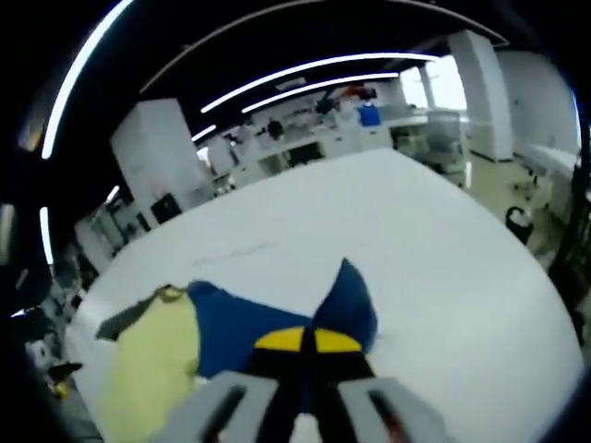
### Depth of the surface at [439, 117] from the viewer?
152.9 cm

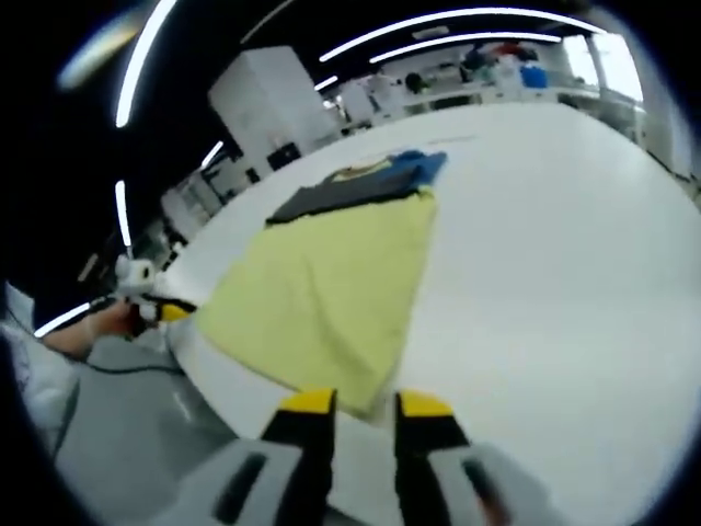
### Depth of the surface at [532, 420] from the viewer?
7.4 cm

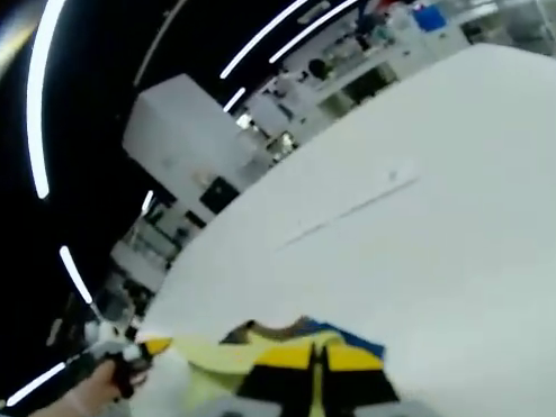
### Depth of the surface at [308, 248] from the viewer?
37.3 cm

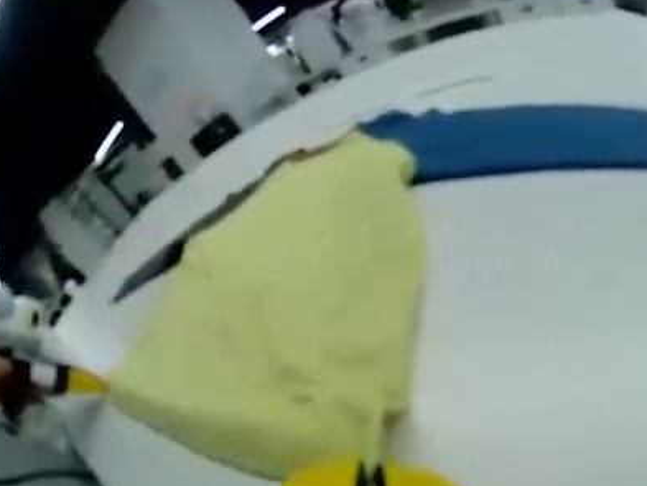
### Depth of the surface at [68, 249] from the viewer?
461.3 cm

